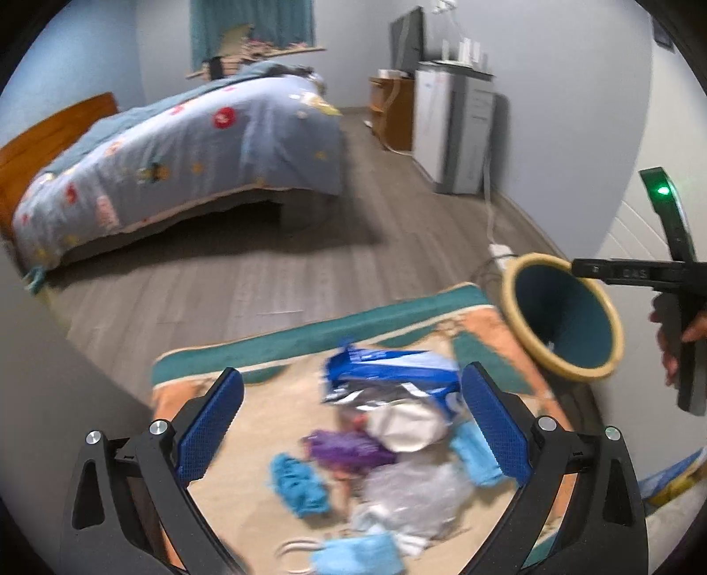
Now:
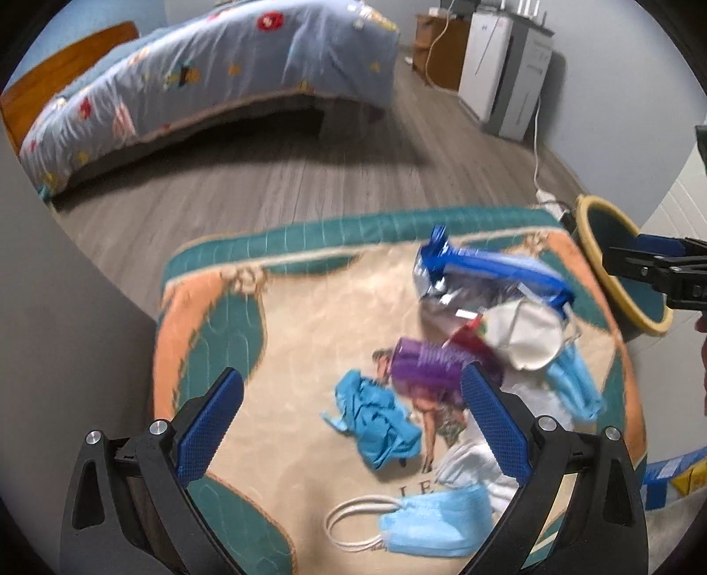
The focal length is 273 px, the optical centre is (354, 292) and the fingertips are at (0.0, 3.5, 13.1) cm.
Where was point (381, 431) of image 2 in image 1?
[296, 494]
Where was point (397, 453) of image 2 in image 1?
[311, 508]
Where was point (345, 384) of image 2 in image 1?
[275, 463]
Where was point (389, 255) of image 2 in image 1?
[312, 363]
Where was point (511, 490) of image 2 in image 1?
[419, 539]
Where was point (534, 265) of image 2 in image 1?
[428, 360]
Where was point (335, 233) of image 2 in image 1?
[271, 348]
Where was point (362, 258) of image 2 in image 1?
[291, 367]
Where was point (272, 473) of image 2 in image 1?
[235, 521]
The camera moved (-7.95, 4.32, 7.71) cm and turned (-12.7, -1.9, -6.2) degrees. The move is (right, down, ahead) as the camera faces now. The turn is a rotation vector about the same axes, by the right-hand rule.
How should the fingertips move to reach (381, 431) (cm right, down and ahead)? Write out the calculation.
Same point in image 1: (296, 494)
Lens distortion: too large to triangulate
Depth by eye ≈ 15.3 cm
Right of the camera ≈ 1.7 cm
Down from the camera ≈ 8.6 cm
From the fingertips = (right, down, depth) - fingertips = (1.7, 8.6, 15.3) - (0.0, 3.5, 13.1) = (1.7, 5.1, 2.2) cm
If I closed now, would that point be between the fingertips? no
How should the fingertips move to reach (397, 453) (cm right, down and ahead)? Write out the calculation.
Same point in image 1: (311, 508)
Lens distortion: too large to triangulate
Depth by eye ≈ 15.1 cm
Right of the camera ≈ 2.7 cm
Down from the camera ≈ 10.3 cm
From the fingertips = (right, down, depth) - fingertips = (2.7, 10.3, 15.1) - (0.0, 3.5, 13.1) = (2.7, 6.8, 2.0) cm
If I closed now, would that point be between the fingertips? no
